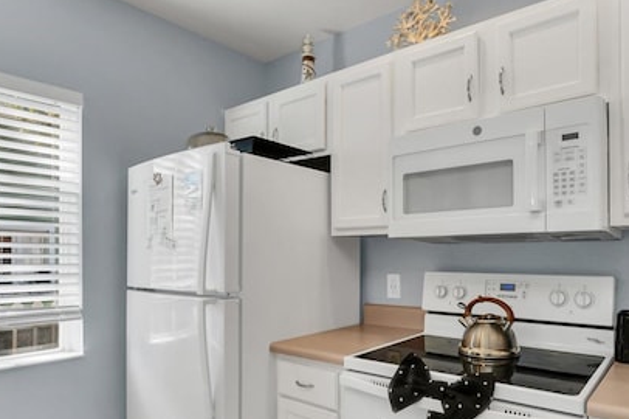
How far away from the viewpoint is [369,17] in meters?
2.62

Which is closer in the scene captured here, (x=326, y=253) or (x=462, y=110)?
(x=462, y=110)

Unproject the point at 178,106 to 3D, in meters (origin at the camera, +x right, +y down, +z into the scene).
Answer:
(-0.75, -0.57, 2.75)

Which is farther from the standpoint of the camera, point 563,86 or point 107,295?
point 107,295

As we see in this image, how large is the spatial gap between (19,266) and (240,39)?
173 centimetres

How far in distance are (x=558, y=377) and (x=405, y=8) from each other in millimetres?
2016

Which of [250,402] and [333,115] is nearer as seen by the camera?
[250,402]

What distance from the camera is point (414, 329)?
2.17 metres

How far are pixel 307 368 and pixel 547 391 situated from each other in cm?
95

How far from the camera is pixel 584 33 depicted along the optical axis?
4.82 ft

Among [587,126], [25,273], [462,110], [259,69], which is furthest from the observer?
[259,69]

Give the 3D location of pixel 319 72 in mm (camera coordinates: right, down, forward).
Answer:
(53, -834, 2881)

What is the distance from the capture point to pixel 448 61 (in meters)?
1.84

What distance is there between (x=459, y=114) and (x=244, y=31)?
1.59m

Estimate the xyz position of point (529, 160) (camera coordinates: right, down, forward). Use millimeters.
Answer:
(736, -167, 1471)

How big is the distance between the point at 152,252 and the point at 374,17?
1.73 metres

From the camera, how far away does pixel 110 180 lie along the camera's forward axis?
7.99ft

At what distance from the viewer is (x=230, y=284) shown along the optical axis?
71.8 inches

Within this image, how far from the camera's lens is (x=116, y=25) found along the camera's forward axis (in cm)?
255

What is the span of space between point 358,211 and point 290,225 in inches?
12.9

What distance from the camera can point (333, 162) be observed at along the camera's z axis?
2.25 m

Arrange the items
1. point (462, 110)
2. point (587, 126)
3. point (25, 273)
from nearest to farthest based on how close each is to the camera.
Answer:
point (587, 126), point (462, 110), point (25, 273)

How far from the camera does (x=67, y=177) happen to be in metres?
2.31
